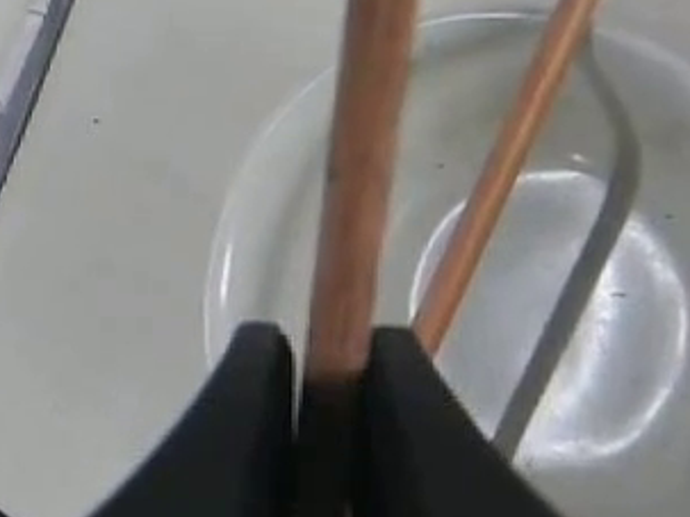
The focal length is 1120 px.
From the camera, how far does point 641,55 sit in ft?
0.691

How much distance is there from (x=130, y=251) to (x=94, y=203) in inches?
0.80

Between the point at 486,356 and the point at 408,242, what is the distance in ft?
0.106

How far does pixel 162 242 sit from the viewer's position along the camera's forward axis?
1.060ft

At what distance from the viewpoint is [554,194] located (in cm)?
26.5

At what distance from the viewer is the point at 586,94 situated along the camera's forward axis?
9.29 inches

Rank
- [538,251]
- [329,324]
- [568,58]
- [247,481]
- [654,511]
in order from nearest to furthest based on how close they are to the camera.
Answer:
[247,481], [329,324], [568,58], [654,511], [538,251]

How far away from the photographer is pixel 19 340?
1.133 ft

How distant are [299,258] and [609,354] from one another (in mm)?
73

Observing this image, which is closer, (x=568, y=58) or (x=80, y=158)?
(x=568, y=58)

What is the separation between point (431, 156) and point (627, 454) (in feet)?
0.260

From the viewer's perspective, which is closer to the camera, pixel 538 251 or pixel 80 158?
pixel 538 251

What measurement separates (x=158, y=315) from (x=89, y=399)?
0.111 ft

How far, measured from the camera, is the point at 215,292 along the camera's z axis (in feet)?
0.820

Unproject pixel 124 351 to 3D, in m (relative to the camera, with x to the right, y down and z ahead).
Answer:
(-0.064, 0.027, 0.328)

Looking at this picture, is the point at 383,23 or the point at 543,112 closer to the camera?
the point at 383,23

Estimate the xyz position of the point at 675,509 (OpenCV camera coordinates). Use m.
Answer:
(0.066, 0.049, 0.236)

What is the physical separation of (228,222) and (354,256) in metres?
0.145

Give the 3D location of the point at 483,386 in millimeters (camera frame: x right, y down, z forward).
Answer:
(32, 30, 271)

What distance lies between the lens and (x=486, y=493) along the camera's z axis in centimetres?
8.6

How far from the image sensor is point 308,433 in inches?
3.70

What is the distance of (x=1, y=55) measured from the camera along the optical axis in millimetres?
355

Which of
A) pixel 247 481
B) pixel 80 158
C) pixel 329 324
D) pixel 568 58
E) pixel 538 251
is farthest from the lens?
pixel 80 158
